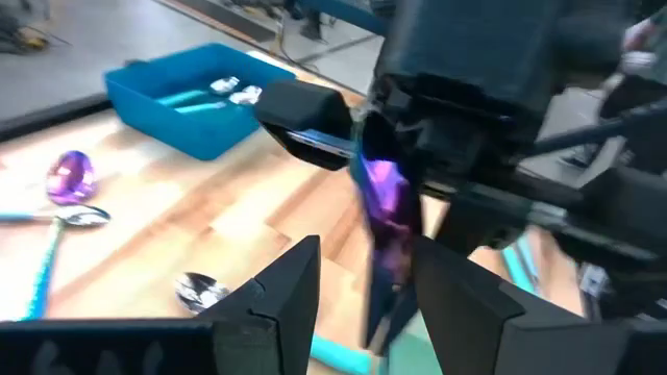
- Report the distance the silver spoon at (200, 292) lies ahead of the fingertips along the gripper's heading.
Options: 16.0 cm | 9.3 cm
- 16.0 cm
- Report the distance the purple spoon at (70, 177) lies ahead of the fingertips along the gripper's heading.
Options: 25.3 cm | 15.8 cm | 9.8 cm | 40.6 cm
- 25.3 cm
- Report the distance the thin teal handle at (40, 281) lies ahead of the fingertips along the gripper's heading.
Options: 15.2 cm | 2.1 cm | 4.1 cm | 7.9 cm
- 15.2 cm
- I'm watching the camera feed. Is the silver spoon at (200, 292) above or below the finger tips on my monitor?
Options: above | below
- below
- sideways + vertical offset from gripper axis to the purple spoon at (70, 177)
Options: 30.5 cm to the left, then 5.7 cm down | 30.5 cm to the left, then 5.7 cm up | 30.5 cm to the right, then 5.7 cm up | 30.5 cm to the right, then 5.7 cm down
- 30.5 cm to the left, then 5.7 cm down
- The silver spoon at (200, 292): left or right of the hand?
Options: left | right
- left
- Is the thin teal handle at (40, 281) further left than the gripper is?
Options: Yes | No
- Yes
